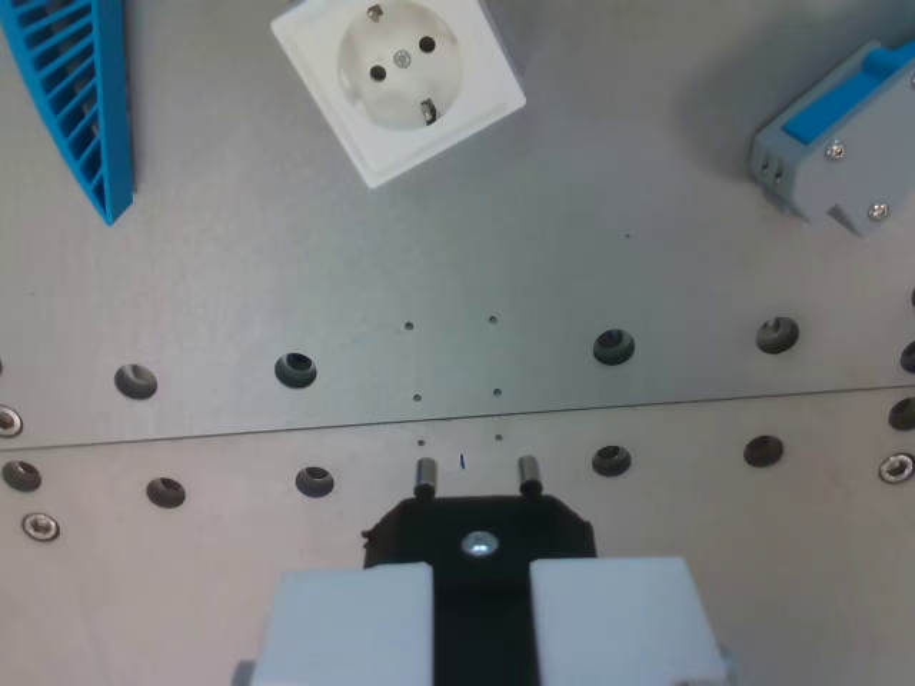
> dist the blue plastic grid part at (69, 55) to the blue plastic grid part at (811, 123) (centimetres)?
Looks like 26.0 cm.
